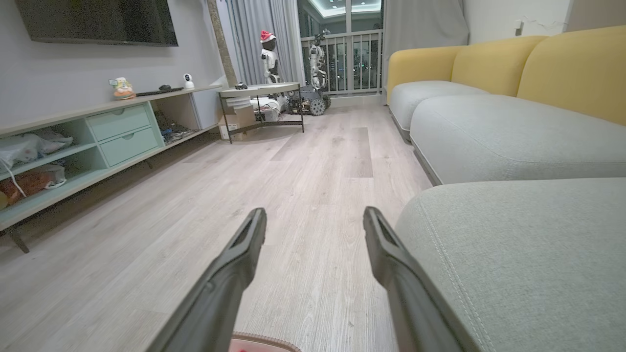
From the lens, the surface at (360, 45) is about 365.8 cm away.
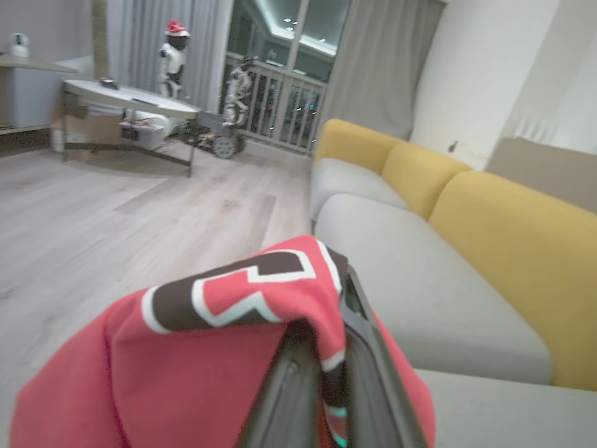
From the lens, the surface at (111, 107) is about 219.1 cm away.
